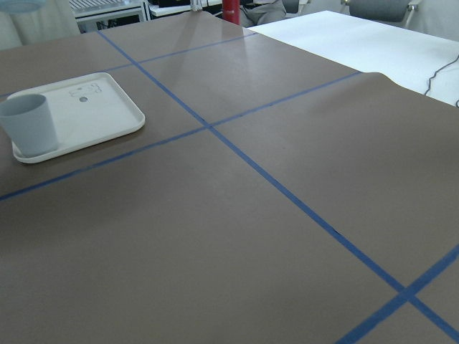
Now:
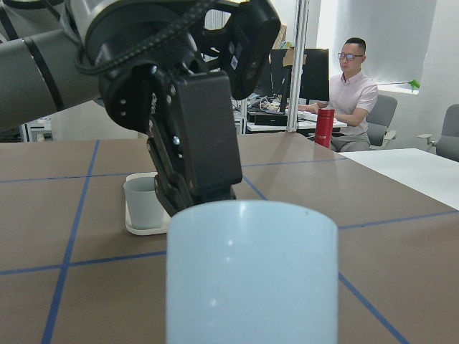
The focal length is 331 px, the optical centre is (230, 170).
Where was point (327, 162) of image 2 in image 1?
[236, 40]
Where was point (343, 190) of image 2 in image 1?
[252, 70]
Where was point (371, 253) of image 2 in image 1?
[279, 131]
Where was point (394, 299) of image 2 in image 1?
[299, 171]
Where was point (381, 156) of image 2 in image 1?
[294, 25]
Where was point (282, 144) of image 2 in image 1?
[187, 27]
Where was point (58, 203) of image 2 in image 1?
out of view
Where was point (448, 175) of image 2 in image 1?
[356, 35]
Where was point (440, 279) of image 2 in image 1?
[340, 142]
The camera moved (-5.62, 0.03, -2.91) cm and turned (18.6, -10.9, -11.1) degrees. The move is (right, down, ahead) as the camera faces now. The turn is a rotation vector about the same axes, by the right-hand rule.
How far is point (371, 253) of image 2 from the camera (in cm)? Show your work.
Match in image 1: (279, 131)
Lens distortion: small
Corrected for the turn = (279, 131) rotated by (-18.6, 10.9, 11.1) degrees = (344, 258)
Shift in x = 344 − 371 = -27 px
Pixels from centre = 344 − 230 = 114 px
Depth = (focal length × move right − pixels from centre × move ahead) / shift = (331 × (-5.62) − 114 × (-2.91)) / (-27) = (-1860.22 − (-331.74)) / (-27) = -1528.48 / (-27) = 56.6 cm
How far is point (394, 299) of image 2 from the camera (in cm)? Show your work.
Match in image 1: (299, 171)
Lens distortion: small
Corrected for the turn = (299, 171) rotated by (-18.6, 10.9, 11.1) degrees = (362, 308)
Shift in x = 362 − 394 = -32 px
Pixels from centre = 362 − 230 = 132 px
Depth = (focal length × move right − pixels from centre × move ahead) / shift = (331 × (-5.62) − 132 × (-2.91)) / (-32) = (-1860.22 − (-384.12)) / (-32) = -1476.1 / (-32) = 46.1 cm
